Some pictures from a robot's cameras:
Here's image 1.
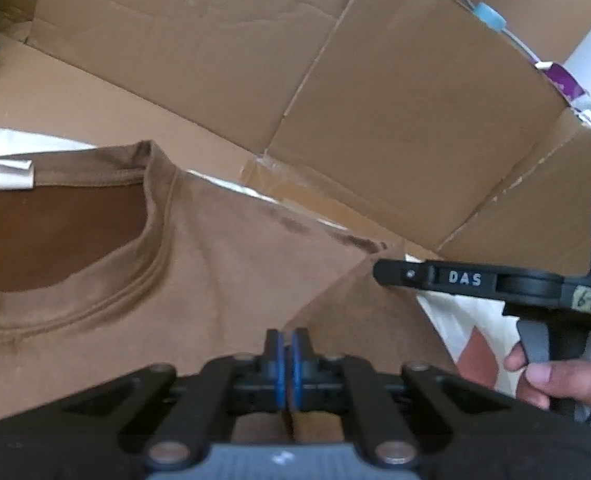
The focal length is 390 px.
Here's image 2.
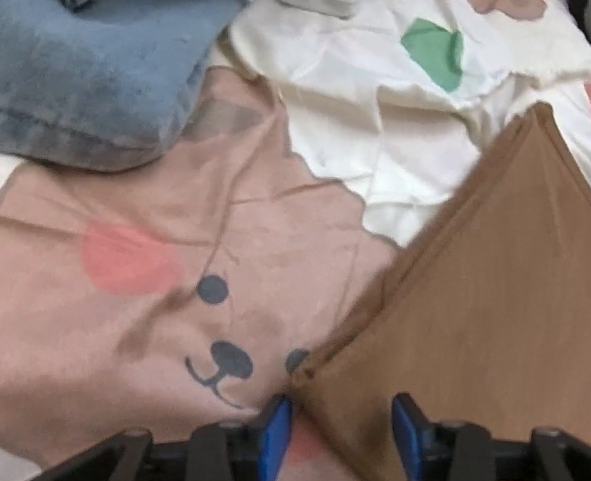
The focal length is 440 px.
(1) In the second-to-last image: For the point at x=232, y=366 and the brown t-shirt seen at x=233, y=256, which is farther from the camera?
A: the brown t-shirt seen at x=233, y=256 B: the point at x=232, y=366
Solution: A
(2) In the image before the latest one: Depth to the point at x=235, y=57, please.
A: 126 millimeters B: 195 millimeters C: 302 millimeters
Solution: C
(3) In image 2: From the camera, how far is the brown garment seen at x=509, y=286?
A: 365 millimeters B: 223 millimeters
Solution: B
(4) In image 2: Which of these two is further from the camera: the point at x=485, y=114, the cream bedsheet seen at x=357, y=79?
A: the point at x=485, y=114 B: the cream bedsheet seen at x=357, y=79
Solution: A
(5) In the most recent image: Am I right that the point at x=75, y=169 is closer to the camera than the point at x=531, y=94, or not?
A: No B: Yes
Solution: B
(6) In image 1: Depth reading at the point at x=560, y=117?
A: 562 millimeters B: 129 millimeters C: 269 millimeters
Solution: C
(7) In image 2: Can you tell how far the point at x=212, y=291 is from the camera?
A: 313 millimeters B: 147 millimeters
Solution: B
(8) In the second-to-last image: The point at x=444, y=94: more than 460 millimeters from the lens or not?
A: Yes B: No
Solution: B
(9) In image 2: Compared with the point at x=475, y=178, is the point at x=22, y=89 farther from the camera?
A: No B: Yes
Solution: A
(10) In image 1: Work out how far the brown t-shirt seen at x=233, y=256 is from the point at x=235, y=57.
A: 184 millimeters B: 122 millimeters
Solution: A
